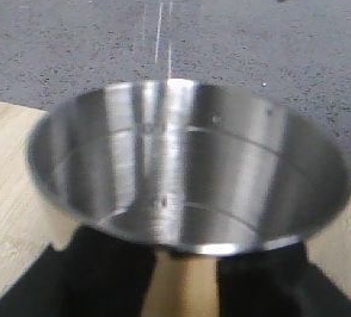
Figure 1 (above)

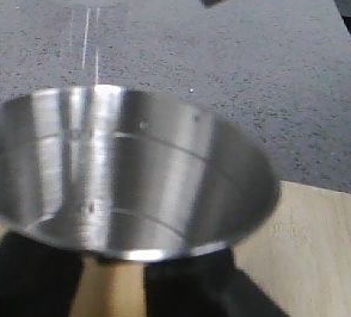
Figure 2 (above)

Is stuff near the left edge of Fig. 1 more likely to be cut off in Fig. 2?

Yes

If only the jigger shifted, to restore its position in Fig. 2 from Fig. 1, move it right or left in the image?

Left

